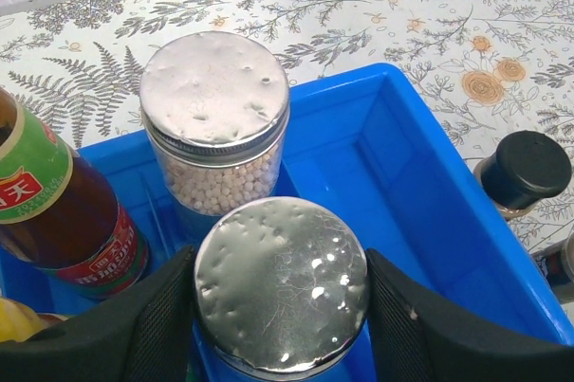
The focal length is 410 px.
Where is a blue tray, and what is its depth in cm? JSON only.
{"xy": [372, 162], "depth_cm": 31.6}
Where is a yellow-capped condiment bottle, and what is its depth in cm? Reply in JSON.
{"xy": [9, 171], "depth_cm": 13.3}
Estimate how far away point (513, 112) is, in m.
0.367
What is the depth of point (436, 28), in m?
0.403
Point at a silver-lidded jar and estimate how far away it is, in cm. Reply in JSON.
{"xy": [280, 261], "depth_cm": 12.8}
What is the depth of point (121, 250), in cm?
21.2
